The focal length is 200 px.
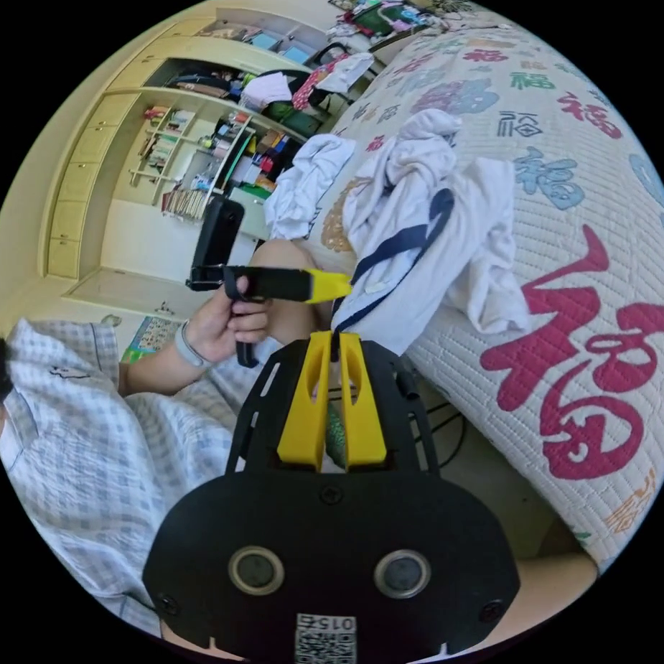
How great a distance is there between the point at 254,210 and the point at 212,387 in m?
2.138

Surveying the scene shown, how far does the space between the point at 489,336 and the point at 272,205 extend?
24.25 inches

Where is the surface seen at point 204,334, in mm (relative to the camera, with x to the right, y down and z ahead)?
(-149, 2, 209)

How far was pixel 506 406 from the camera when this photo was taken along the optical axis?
12.7 cm

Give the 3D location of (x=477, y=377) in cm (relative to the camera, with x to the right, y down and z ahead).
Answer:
(13.3, 4.0, 15.3)

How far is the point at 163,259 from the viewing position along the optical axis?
6.179ft

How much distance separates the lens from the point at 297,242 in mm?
464

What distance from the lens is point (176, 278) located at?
84.63 inches

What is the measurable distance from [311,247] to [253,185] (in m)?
2.167

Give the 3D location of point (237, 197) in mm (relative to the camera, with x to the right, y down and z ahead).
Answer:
(-942, -1355, 1653)

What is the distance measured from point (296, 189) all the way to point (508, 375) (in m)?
0.522

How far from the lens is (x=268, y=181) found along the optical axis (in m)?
1.902

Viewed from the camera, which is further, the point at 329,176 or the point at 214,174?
the point at 214,174

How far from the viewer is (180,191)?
1354 mm

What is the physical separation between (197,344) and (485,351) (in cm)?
30.8

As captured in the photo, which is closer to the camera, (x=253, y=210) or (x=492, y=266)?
(x=492, y=266)

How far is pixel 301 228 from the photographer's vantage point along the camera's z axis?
1.413ft

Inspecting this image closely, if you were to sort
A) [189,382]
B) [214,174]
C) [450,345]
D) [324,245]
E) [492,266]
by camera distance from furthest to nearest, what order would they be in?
[214,174] > [324,245] > [189,382] > [450,345] > [492,266]

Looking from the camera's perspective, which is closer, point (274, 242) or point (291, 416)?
point (291, 416)

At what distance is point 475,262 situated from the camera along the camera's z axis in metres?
0.149

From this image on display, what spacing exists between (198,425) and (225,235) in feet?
0.652

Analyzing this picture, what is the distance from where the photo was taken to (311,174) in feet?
1.296

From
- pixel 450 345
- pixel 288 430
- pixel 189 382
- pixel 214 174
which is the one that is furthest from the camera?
pixel 214 174
